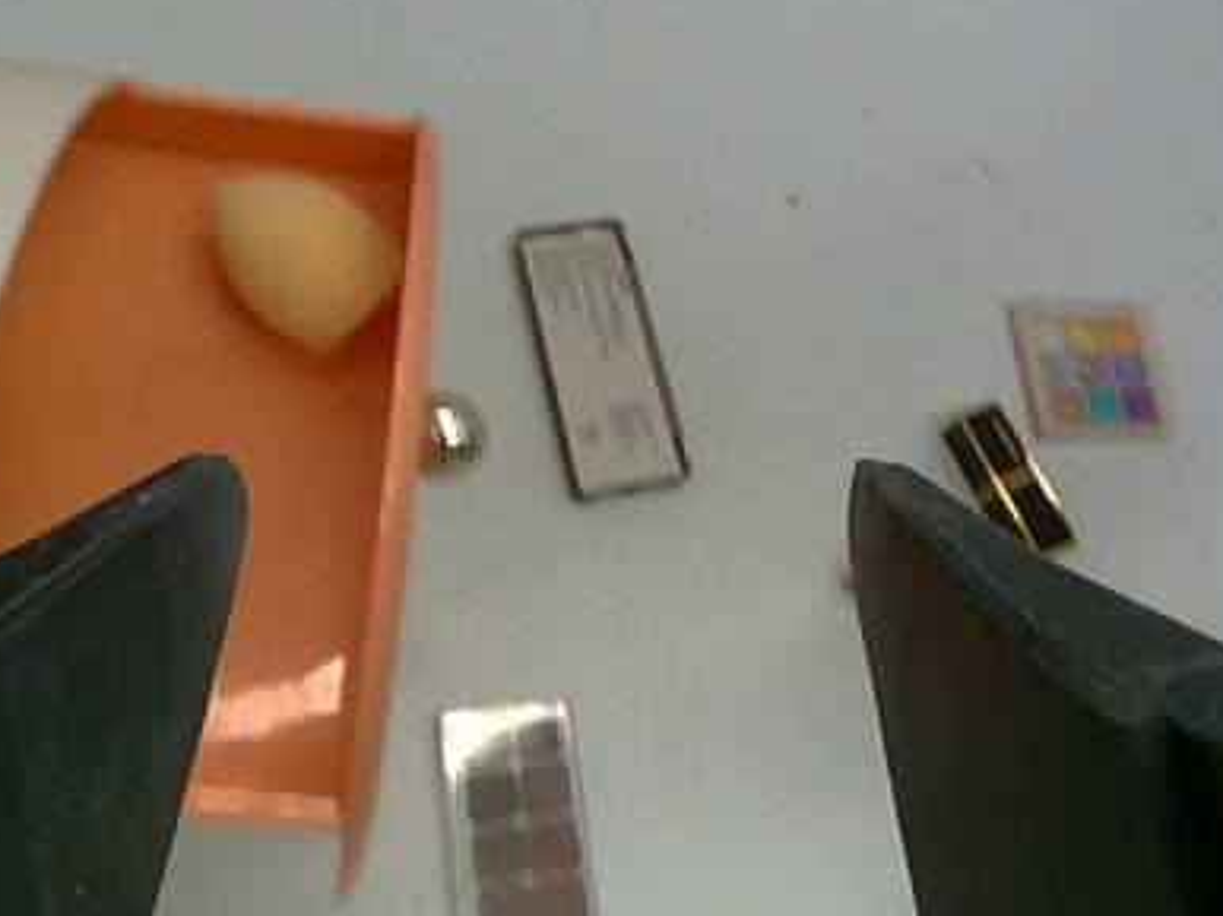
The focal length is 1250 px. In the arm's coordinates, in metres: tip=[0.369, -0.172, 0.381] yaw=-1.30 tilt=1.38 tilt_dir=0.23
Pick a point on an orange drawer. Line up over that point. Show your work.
Orange drawer: at (308, 562)
Spot straight below the gripper: (385, 838)
Gap right in the image ~ -0.032 m
Gap up in the image ~ 0.044 m
Image right, in the arm's axes = (cos(yaw), sin(yaw)) = (cos(-1.30), sin(-1.30)) = (0.267, -0.964)
Image up, in the arm's axes = (-sin(yaw), cos(yaw)) = (0.964, 0.267)
Move = gap right * image right + gap up * image up = -0.032 * (0.267, -0.964) + 0.044 * (0.964, 0.267) = (0.034, 0.043) m
Target = tip + move = (0.369, -0.172) + (0.034, 0.043) = (0.403, -0.129) m
Distance to move = sqrt(0.034**2 + 0.043**2) = 0.055 m
Lined up to begin with (within 0.02 m)? 0.055 >= 0.02, so no
